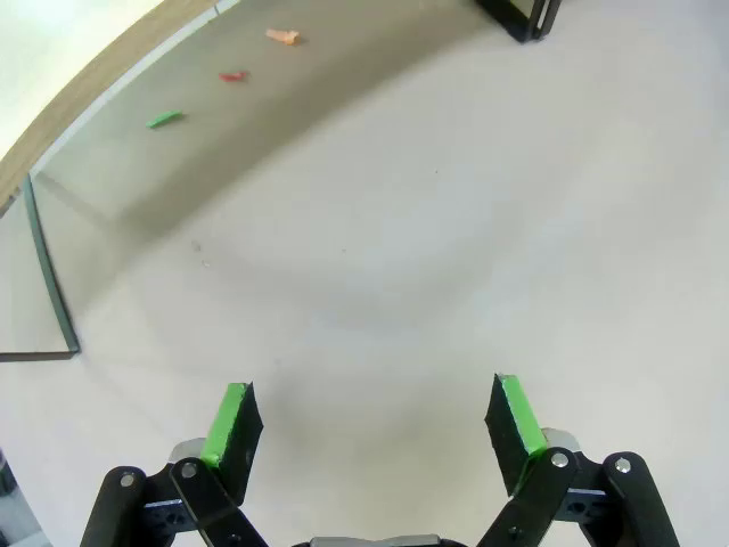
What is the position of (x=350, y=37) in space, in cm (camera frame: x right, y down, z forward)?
(-1.3, -16.9, 25.2)

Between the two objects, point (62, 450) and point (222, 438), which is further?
point (62, 450)

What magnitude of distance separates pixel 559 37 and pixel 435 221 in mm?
168

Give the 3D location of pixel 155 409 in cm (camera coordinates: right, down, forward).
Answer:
(-14.6, 8.8, 24.8)

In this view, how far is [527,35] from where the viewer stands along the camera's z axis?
0.23 metres

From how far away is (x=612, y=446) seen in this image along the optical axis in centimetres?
21.2

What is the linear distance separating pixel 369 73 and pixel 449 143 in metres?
0.07

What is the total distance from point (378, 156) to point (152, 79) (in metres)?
0.20

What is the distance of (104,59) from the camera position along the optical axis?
0.10 metres

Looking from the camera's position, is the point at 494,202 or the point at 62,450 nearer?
the point at 494,202

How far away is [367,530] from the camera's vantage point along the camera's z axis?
0.23 metres

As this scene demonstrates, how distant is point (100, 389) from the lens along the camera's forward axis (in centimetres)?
25.5

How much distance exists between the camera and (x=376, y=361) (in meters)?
0.23

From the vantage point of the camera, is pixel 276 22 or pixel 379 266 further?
pixel 276 22

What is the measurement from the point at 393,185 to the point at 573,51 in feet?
0.54

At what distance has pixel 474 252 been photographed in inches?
9.13

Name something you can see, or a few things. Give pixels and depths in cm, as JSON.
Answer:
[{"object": "thin frame leg", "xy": [46, 275], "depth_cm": 26.9}]

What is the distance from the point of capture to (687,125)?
21.9 cm
